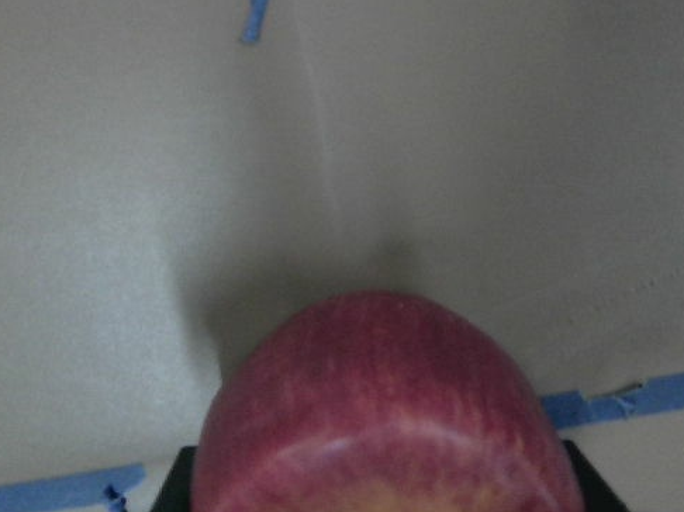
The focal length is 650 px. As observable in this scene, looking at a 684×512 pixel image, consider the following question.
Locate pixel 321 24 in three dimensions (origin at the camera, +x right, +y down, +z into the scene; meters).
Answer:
(-0.004, -0.049, 0.136)

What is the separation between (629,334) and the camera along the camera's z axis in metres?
0.156

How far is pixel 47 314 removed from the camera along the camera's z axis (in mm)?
155

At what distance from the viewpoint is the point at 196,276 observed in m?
0.152

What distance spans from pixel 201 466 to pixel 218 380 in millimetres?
35

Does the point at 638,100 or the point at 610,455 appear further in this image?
the point at 610,455

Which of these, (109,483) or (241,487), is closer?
(241,487)

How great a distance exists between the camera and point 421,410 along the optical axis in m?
0.117

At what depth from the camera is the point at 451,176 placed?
14.5cm

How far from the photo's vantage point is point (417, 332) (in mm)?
138

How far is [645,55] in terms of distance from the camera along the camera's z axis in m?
0.138

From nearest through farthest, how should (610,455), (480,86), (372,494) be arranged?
(372,494) → (480,86) → (610,455)

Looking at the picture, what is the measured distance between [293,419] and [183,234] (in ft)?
0.179

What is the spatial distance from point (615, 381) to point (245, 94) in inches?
4.32

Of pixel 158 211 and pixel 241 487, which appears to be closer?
pixel 241 487

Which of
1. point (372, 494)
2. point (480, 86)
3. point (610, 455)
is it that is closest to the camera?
point (372, 494)

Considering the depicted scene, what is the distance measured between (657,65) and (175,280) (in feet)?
0.381

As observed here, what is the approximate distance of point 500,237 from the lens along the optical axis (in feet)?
0.490

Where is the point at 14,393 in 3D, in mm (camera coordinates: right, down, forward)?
(-81, 34, 161)

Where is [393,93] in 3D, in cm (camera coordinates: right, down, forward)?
(1.1, -3.5, 14.0)

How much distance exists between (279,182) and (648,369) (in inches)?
3.85

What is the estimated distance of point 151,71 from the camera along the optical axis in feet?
0.456

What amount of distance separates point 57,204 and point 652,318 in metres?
0.140
